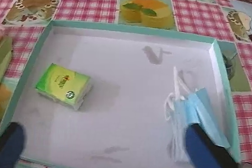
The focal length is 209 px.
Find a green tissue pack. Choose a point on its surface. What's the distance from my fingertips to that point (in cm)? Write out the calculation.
Where the fingertips would meet: pixel (104, 122), depth ≈ 12.9 cm
Green tissue pack: pixel (63, 85), depth ≈ 26.8 cm
Forward = object depth − fingertip depth = 26.8 − 12.9 = 13.9 cm
Right of the fingertips ≈ -5.2 cm
Down from the fingertips ≈ -1.0 cm
Total distance = √(forward² + right² + down²) = √(13.9² + (-5.2)² + (-1.0)²) = 14.9 cm
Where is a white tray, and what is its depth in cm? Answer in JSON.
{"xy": [132, 114], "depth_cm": 26.7}
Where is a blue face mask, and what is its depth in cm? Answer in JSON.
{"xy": [197, 117], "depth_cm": 23.6}
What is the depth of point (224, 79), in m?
0.272
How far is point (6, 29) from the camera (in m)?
0.388
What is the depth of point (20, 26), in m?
0.390
